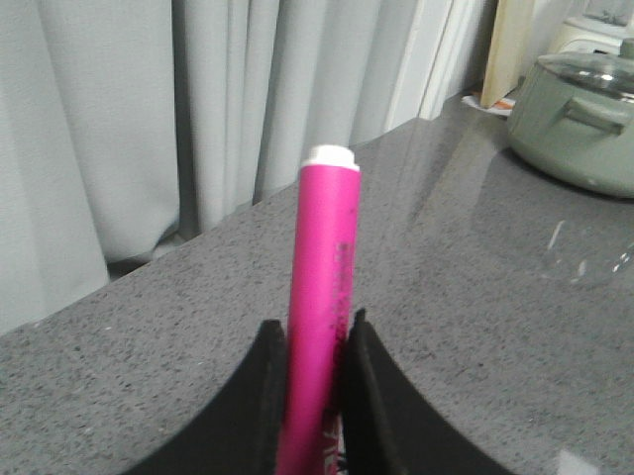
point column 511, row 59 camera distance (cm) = 99.0
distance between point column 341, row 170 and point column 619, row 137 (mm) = 607
